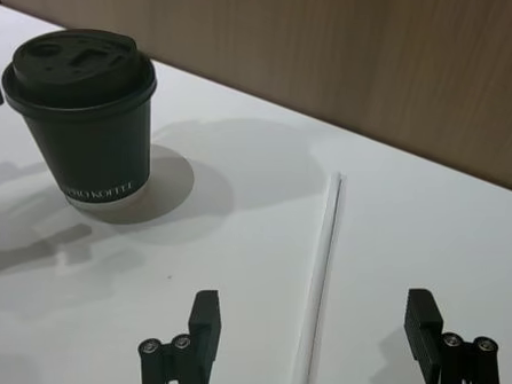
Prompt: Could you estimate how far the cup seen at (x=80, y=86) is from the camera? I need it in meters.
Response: Around 0.251 m.

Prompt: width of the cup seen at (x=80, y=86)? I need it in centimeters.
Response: Around 8.5 cm, I'd say.

